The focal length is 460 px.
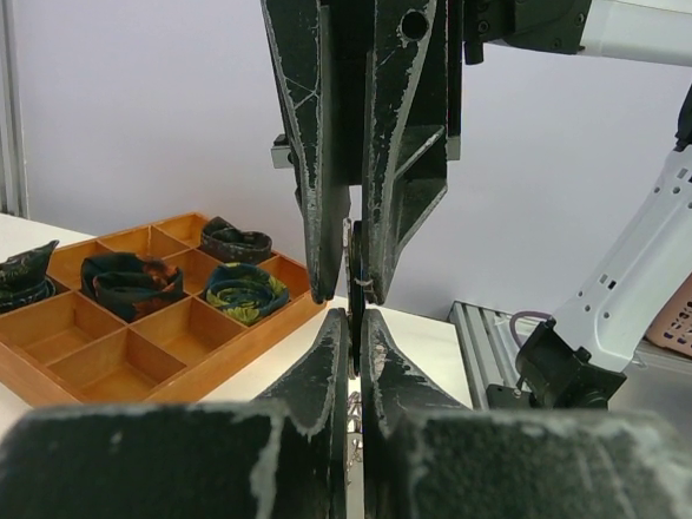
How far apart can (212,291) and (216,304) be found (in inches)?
1.00

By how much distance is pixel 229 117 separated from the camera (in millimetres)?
666

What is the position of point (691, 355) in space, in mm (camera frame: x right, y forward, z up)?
(589, 754, -164)

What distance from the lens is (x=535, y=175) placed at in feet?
2.178

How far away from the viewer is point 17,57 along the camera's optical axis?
25.73 inches

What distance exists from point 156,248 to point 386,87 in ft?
1.933

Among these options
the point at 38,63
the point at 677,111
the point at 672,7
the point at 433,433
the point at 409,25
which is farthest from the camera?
the point at 38,63

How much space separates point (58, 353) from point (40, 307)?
4.9 centimetres

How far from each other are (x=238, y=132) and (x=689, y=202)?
1.818ft

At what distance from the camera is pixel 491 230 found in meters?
0.707

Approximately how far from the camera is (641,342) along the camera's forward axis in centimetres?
77.7

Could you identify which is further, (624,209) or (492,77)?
(624,209)

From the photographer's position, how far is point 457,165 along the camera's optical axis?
667mm

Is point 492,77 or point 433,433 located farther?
point 492,77

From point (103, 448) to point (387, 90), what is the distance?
4.80 inches

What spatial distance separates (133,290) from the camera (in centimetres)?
49.6

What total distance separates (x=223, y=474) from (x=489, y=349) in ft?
2.221

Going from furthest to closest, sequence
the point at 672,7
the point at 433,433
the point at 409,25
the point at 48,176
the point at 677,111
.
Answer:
the point at 48,176 > the point at 677,111 > the point at 672,7 > the point at 409,25 > the point at 433,433

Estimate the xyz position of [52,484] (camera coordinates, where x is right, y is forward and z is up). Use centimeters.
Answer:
(-1.9, 3.1, -1.5)

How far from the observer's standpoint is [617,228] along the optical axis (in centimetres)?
68.8

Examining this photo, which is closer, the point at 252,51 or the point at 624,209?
the point at 252,51

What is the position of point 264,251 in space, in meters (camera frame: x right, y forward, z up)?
(-0.111, 0.634, 0.010)

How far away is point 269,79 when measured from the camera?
63.9cm
